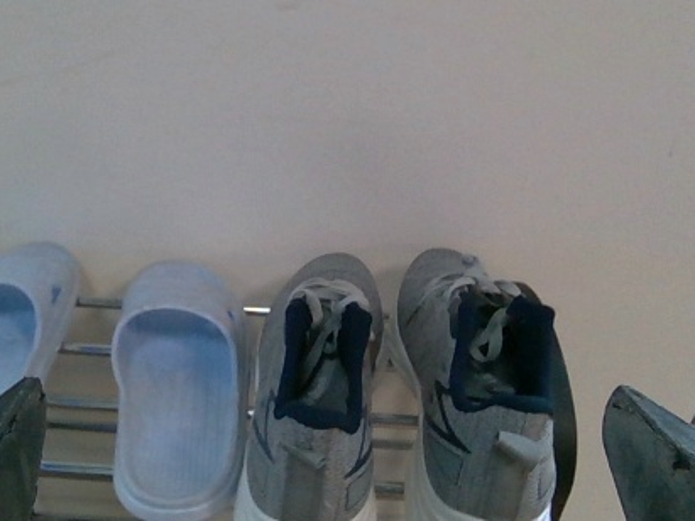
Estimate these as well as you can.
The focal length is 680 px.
Input: What's the distance from my viewpoint to the spot at pixel x=122, y=460?
a. 0.251 m
b. 0.444 m
Output: b.
Input: If I'm looking through this camera, how far away is the spot at pixel x=22, y=61?
a. 0.879 m
b. 0.474 m
Output: b.
Input: Out of the spot at pixel x=404, y=151 and the spot at pixel x=332, y=381, which is closer in?
a. the spot at pixel x=404, y=151
b. the spot at pixel x=332, y=381
Output: b.
Input: Who's closer to the camera, the spot at pixel x=281, y=327 or the spot at pixel x=496, y=14?
a. the spot at pixel x=496, y=14
b. the spot at pixel x=281, y=327
Output: b.
Input: Next, the distance between the spot at pixel x=122, y=460 and the spot at pixel x=22, y=61.
a. 0.300 m
b. 0.601 m
Output: a.
